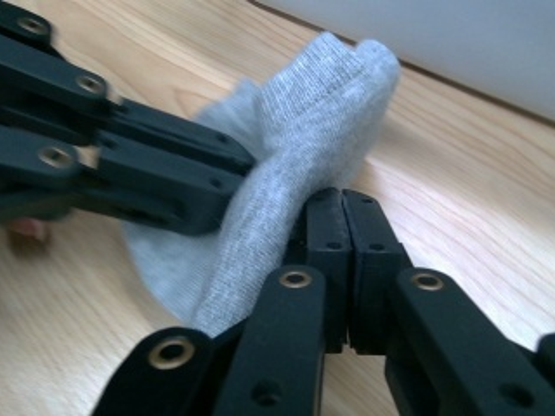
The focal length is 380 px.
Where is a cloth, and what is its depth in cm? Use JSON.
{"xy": [302, 120], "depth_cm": 8.8}
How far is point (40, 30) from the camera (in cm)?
10.3
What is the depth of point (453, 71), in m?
0.146
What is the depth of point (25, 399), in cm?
10.8
